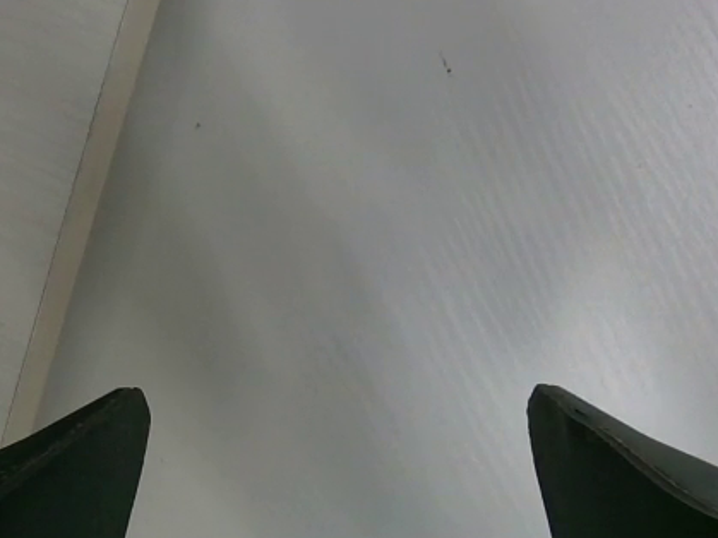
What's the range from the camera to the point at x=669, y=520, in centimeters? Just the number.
8.5
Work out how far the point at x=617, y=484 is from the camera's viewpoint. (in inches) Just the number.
4.0
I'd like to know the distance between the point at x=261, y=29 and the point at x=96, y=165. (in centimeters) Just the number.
7.7
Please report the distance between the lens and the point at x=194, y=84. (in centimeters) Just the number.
23.1
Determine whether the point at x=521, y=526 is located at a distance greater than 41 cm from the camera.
No.
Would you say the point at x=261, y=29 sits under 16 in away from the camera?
Yes.
